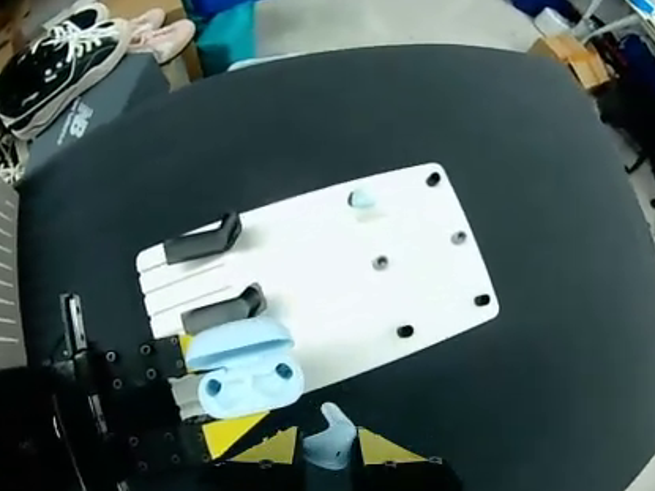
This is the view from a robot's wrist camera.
1. Depth of the case at x=245, y=367 from the viewer? Report lengths in cm. Roughly is fine.
about 14 centimeters
2. Distance of the board at x=338, y=272 from the lens? Report lengths in cm. Roughly is fine.
about 27 centimeters
3. What depth does the camera see the point at x=256, y=442 at? Report lengths in cm. Roughly is fine.
about 24 centimeters
4. For this photo, is the point at x=554, y=281 or the point at x=433, y=400 closer to the camera?
the point at x=433, y=400
5. Tell me the distance between the camera and the point at x=584, y=482. Report lengths in cm. Roughly is fine.
about 24 centimeters
